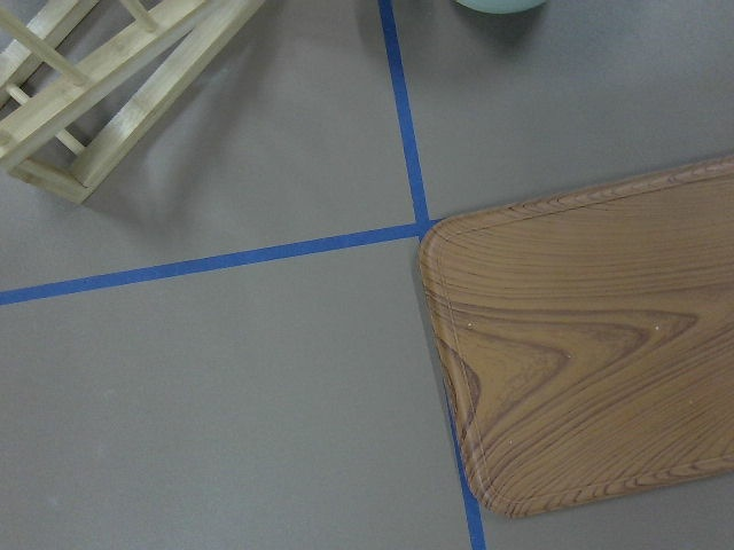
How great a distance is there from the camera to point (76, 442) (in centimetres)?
39.1

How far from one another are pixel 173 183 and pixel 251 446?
0.204m

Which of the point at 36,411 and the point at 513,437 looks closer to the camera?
the point at 513,437

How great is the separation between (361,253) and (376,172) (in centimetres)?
6.2

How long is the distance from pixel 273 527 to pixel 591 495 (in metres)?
0.223

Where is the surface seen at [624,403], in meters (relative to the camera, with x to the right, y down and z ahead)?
(0.177, 0.087, 0.368)

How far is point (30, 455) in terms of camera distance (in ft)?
1.286

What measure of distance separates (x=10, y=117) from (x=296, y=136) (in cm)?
18.1

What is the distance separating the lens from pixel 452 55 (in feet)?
1.319

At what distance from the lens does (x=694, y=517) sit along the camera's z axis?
1.214 feet

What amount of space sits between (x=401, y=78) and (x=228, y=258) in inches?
7.39

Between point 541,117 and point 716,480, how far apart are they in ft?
0.940

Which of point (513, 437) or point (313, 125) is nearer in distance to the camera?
point (513, 437)

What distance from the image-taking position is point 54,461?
39.1cm

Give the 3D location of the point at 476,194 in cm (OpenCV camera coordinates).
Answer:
(8.0, -6.2, 39.4)

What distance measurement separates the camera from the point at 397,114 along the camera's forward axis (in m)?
0.401

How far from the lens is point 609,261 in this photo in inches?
14.78

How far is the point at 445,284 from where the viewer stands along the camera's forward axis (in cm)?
37.8

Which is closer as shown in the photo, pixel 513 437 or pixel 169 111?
pixel 513 437

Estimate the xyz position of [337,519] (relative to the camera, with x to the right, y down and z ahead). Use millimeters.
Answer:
(-21, 173, 381)

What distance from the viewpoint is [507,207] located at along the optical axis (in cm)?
38.6
